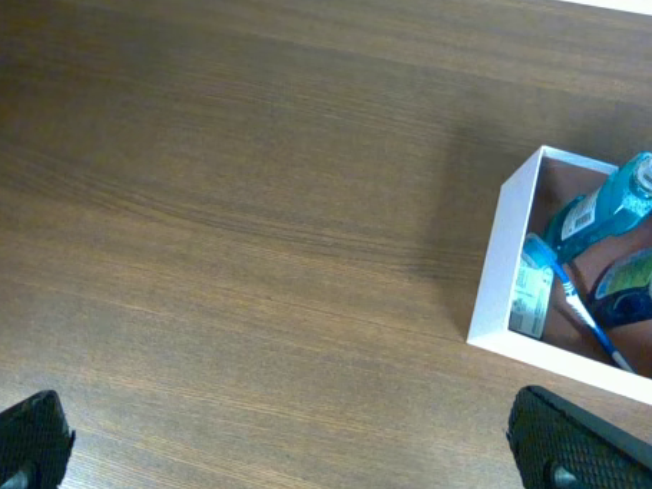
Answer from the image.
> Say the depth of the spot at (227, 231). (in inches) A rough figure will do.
approx. 20 in
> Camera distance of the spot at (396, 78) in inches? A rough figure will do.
approx. 23 in
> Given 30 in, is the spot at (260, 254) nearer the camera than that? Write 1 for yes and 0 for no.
1
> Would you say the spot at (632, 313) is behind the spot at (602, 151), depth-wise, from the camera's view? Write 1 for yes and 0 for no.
0
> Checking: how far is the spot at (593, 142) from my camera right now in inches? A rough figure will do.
approx. 23 in
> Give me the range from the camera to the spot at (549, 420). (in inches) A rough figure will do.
approx. 3 in
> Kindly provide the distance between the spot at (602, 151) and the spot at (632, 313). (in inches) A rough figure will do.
approx. 8 in
